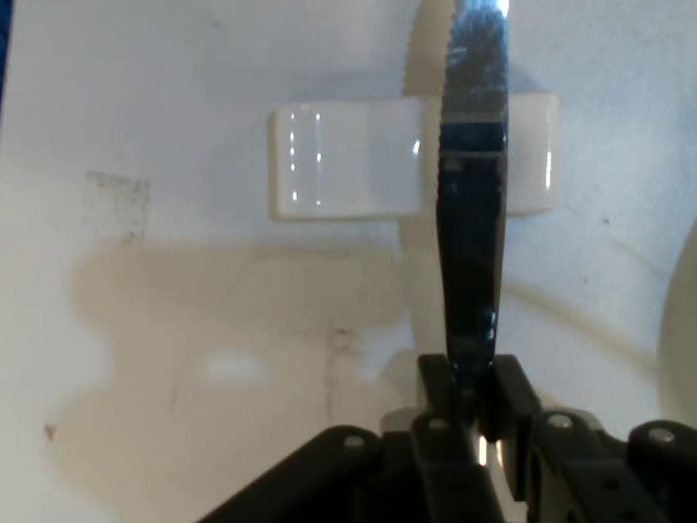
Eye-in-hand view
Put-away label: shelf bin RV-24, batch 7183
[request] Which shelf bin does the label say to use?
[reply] Bin RV-24
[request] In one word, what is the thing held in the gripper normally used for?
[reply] Cutting
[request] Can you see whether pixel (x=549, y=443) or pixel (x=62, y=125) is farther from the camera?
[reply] Pixel (x=62, y=125)
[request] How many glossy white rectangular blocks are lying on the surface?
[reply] Just one
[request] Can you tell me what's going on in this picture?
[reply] A black robotic gripper holds a shiny metal table knife over a white surface with a small glossy white block on it.
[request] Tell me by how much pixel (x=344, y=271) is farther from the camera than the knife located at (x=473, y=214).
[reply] About 6.0 centimeters
